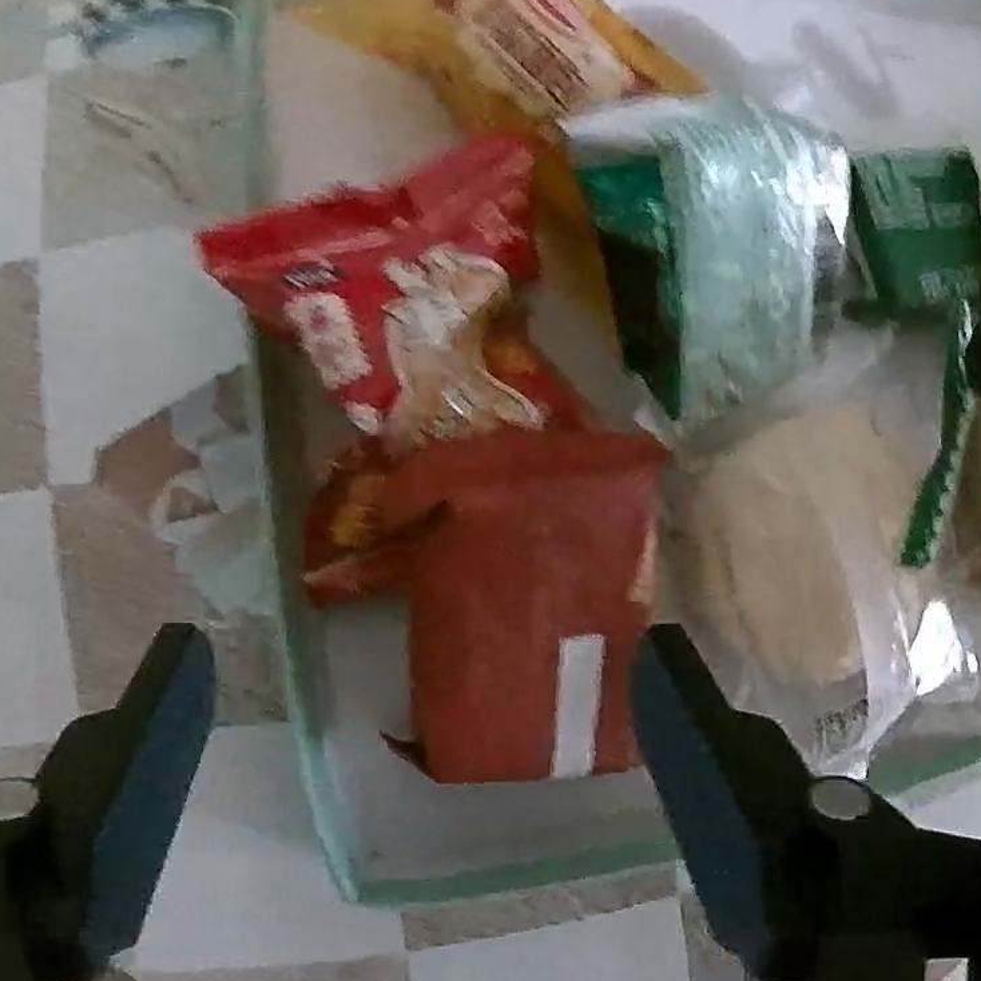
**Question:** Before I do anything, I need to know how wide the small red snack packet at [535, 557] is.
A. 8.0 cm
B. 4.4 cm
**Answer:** B.

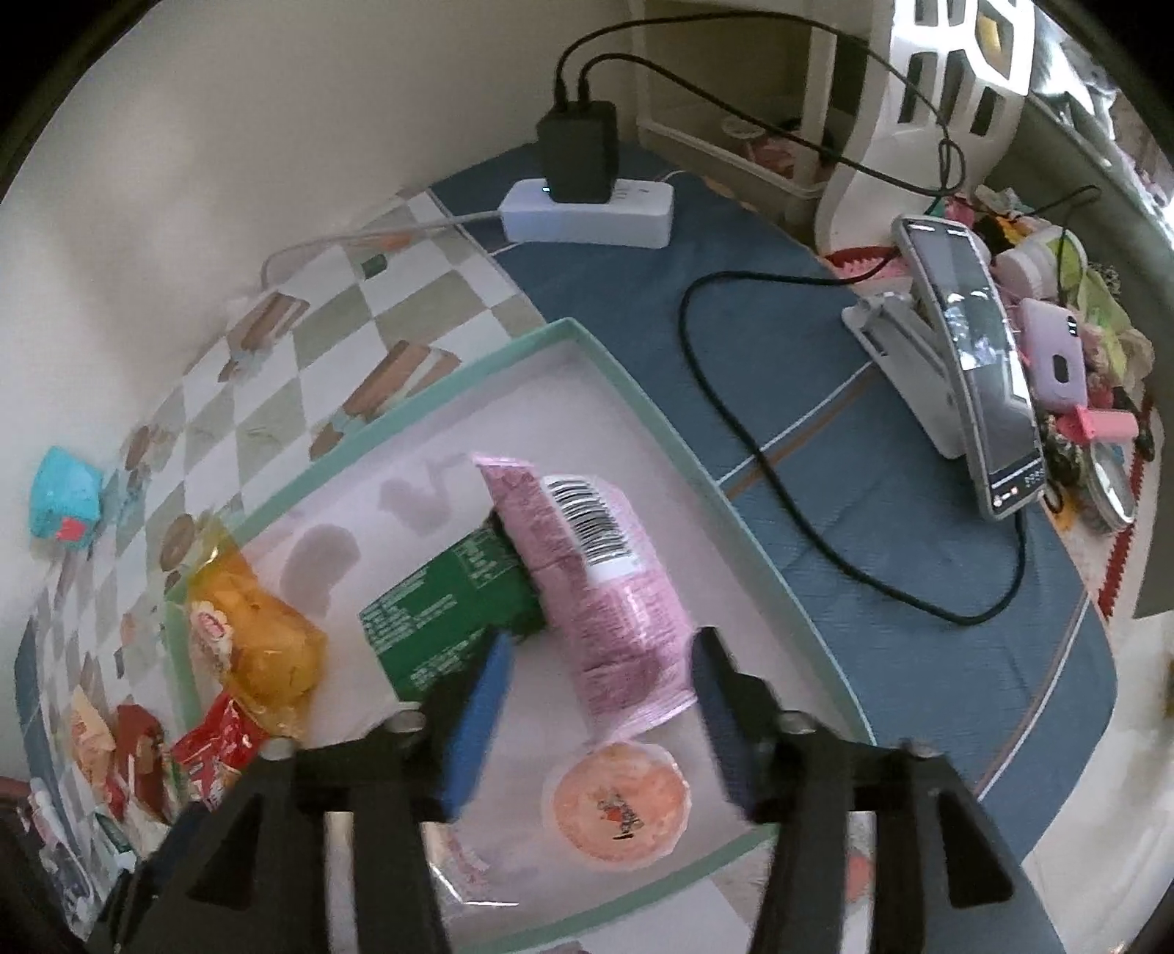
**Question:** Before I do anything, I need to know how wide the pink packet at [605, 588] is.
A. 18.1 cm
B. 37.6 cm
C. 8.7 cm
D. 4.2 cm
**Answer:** D.

